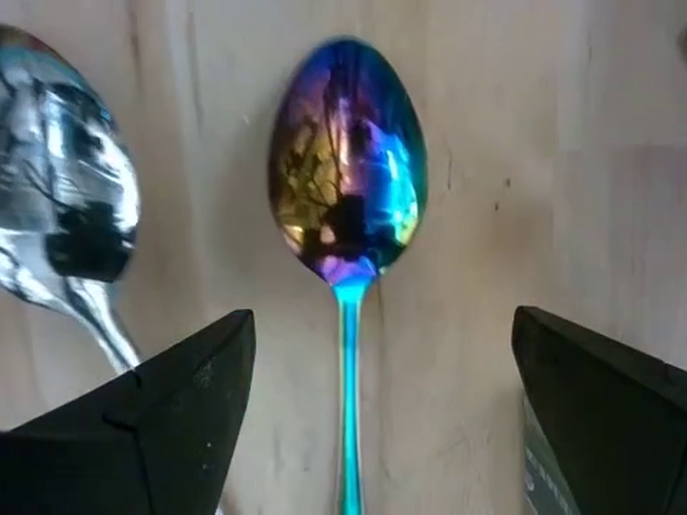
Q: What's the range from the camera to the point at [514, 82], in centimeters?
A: 10.8 centimeters
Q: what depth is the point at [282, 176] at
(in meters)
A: 0.096 meters
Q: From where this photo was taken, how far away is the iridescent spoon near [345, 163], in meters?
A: 0.091 meters
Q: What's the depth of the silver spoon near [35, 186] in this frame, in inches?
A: 4.0 inches
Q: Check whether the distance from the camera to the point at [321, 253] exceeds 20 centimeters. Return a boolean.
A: false
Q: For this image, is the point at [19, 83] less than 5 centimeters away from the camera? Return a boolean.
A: false
